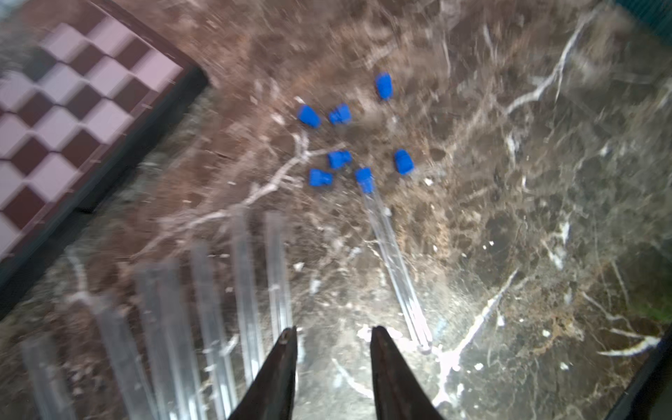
<question>distance from camera to the surface at x=189, y=404?</question>
<answer>7.7 inches</answer>
<question>distance from camera to the surface at x=512, y=378?</question>
<answer>7.9 inches</answer>
<question>distance from camera to the surface at x=93, y=373?</question>
<answer>7.9 inches</answer>
